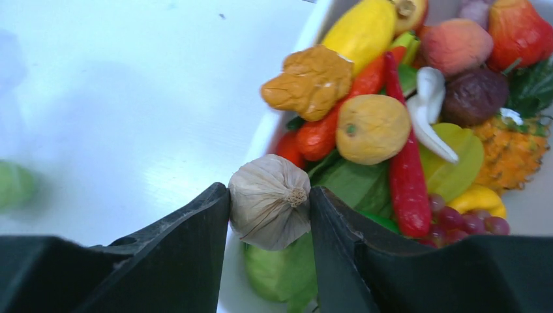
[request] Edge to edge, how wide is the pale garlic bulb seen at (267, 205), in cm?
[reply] Approximately 3.7cm.
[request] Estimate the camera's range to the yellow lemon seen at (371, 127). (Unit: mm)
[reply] Approximately 225mm.
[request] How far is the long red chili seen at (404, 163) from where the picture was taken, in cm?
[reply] Approximately 24.0cm.
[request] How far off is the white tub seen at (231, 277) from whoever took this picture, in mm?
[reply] Approximately 237mm.
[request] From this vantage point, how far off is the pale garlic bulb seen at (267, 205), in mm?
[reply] Approximately 129mm.
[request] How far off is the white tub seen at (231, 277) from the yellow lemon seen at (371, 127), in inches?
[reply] Approximately 6.7in.
